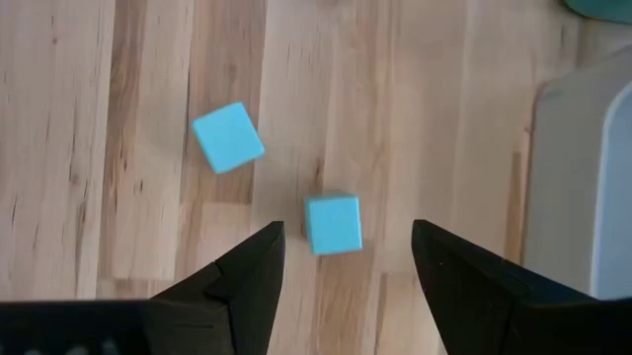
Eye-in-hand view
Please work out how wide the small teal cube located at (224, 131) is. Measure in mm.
29

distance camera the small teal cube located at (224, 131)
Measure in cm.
16.8

